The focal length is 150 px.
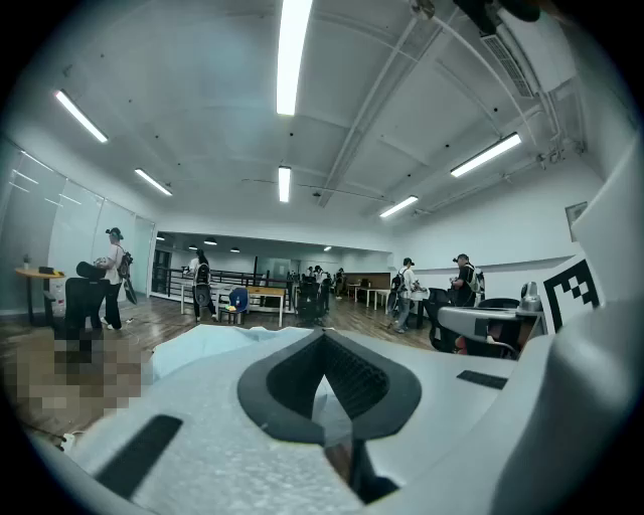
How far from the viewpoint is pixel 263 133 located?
2.170 metres

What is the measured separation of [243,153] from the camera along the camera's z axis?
2626mm

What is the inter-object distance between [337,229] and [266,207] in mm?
2253

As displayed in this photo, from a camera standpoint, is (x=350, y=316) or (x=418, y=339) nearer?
(x=418, y=339)

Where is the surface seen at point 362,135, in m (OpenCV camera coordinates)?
(0.647, -1.907, 2.005)

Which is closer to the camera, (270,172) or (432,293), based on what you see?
(432,293)

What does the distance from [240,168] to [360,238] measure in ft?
13.002

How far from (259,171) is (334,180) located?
182.6cm

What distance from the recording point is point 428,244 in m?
3.787

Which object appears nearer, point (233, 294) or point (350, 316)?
point (233, 294)

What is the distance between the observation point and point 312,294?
3696 millimetres

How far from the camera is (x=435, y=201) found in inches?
125.39

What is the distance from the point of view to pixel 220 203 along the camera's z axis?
12.605 ft

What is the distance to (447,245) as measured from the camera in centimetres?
320.1

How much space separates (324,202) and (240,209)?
2.438 metres

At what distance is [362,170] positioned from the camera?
2896 mm

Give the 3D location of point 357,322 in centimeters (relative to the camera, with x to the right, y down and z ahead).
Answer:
(91.7, 173.5, 366.2)

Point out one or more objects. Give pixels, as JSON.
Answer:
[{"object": "cloth", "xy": [202, 345]}]
